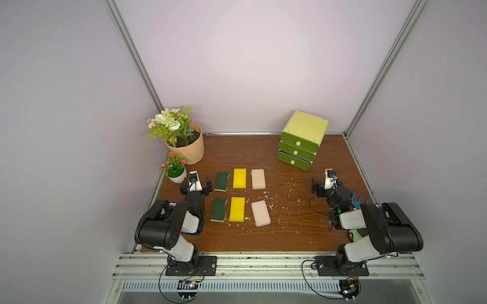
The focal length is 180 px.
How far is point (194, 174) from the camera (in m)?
0.772
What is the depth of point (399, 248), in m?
0.439
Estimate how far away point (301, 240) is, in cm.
81.7
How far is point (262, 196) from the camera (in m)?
0.950
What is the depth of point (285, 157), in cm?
103.3
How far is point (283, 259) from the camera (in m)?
0.778
